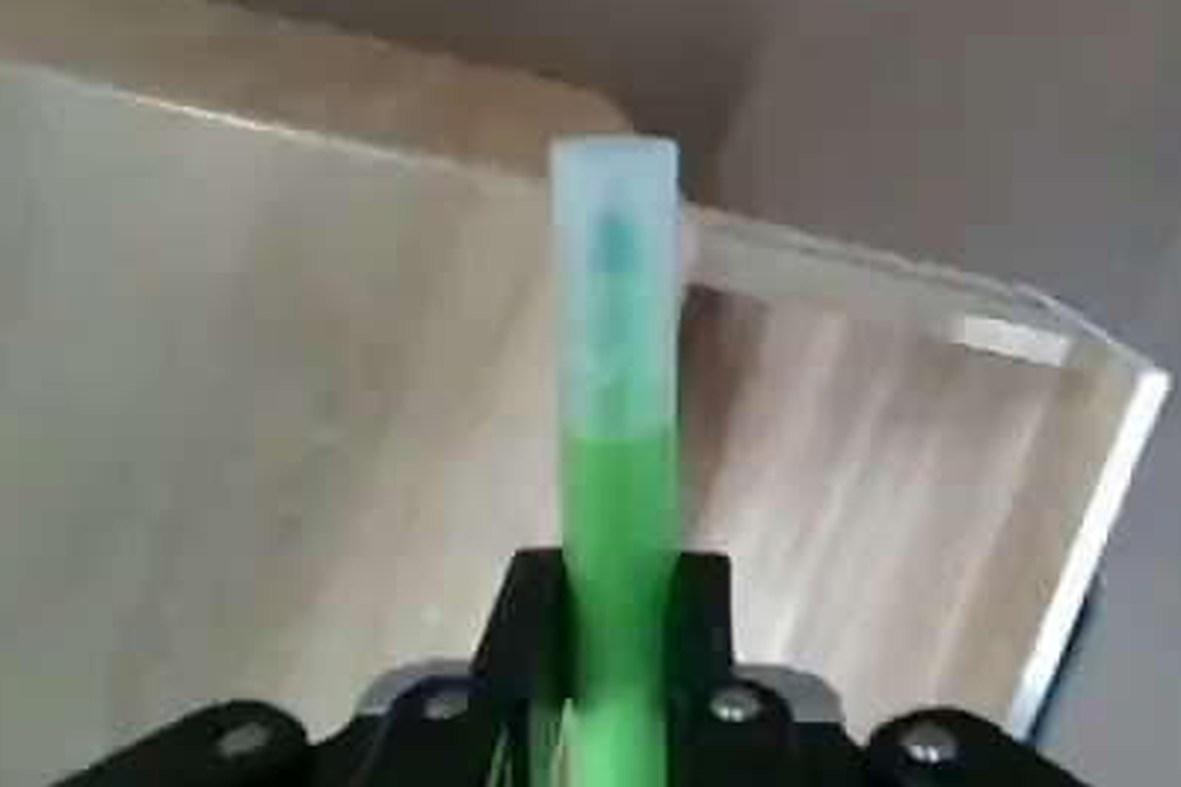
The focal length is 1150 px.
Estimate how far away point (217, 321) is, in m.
0.244
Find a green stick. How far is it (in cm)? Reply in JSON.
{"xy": [614, 400], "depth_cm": 13.7}
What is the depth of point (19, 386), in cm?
24.0
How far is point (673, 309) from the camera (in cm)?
13.9
